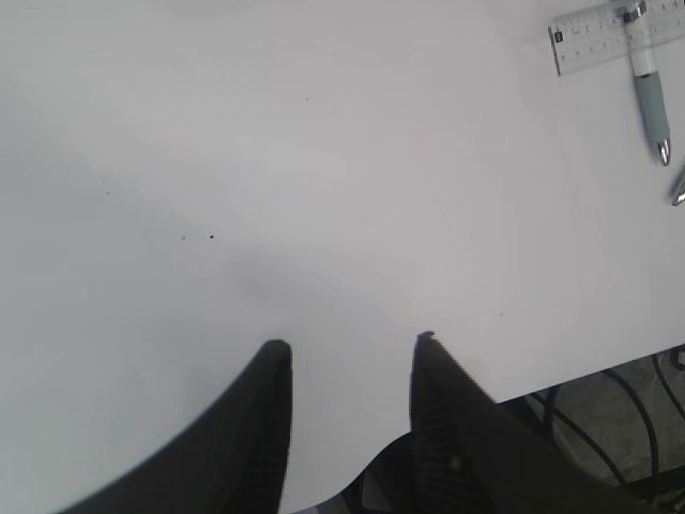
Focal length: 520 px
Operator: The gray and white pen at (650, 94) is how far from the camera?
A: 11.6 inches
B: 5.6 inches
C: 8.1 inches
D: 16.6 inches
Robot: A
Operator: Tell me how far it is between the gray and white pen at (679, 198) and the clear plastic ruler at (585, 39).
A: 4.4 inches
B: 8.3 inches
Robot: A
